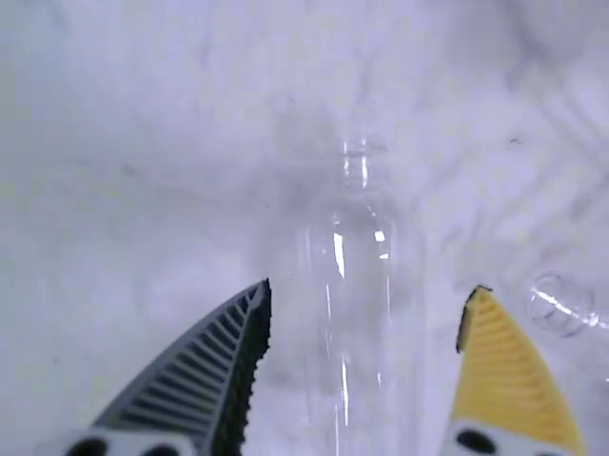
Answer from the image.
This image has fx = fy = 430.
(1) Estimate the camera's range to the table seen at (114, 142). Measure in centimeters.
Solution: 15 cm.
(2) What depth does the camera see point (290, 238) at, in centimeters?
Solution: 16 cm.
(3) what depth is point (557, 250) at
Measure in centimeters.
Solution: 16 cm.
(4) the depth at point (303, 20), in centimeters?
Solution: 14 cm.
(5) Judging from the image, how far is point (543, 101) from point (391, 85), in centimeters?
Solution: 5 cm.
